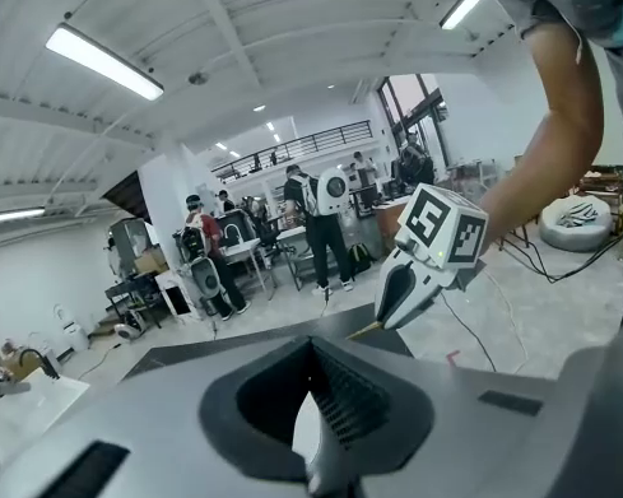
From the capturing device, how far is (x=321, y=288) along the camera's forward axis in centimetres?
225.3

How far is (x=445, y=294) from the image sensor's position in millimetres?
1521

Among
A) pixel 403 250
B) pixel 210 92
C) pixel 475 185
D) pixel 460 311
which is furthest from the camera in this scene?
pixel 475 185

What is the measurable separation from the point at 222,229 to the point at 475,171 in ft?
15.41

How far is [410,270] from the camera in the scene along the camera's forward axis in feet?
0.78

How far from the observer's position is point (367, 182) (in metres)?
4.74

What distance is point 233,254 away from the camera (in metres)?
2.44

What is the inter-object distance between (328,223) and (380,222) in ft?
3.09

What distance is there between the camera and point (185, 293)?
2327 mm

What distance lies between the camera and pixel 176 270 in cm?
229.2

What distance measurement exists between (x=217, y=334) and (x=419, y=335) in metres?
2.08

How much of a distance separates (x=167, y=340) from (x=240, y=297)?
1196mm

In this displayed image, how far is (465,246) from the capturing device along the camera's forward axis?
0.556ft

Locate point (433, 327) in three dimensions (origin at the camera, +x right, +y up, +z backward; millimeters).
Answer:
(912, -591, -1244)

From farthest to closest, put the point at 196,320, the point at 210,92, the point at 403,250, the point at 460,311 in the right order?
the point at 196,320 > the point at 210,92 > the point at 460,311 > the point at 403,250

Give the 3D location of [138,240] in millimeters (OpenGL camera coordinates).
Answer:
(-3438, 169, -3044)

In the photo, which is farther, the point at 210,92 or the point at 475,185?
the point at 475,185

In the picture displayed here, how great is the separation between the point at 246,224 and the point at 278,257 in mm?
810

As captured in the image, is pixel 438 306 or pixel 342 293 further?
pixel 342 293

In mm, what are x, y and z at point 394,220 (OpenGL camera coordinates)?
(1070, 361, -2365)

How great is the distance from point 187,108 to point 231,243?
2069 millimetres

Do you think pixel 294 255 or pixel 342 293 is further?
pixel 294 255

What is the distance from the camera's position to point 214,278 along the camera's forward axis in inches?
85.45
